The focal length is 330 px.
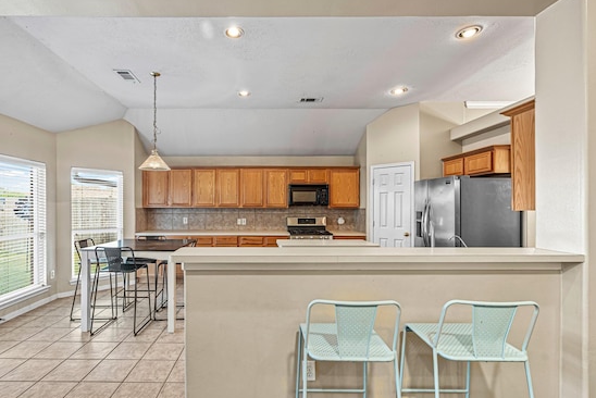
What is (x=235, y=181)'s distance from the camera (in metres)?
5.83

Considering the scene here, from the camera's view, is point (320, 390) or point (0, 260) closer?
point (320, 390)

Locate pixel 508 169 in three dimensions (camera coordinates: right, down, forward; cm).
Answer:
(217, -31, 359)

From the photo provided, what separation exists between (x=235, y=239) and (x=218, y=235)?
30 centimetres

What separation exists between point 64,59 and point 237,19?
1916 millimetres

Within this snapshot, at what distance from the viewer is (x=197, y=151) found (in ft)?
19.3

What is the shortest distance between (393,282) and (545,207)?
3.45ft

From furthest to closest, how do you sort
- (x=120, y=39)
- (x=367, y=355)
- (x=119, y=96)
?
(x=119, y=96), (x=120, y=39), (x=367, y=355)

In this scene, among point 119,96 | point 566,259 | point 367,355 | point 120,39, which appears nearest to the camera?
point 367,355

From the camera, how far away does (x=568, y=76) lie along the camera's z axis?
199 centimetres

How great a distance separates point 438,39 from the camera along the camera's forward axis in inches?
117

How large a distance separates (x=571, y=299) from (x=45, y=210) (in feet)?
17.9

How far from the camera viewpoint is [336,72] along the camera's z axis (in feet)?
11.9

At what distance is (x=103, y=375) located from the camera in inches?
96.9

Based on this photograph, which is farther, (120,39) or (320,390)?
(120,39)

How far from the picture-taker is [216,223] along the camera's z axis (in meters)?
6.10

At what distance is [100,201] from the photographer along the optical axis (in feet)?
16.2

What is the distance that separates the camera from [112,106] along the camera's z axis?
4.51m

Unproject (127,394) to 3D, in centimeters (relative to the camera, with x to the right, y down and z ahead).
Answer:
(-119, 136, 223)

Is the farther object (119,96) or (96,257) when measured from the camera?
(119,96)

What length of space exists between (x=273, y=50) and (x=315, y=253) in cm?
205

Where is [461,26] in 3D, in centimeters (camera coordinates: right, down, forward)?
(132, -140, 278)

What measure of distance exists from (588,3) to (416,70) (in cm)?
177
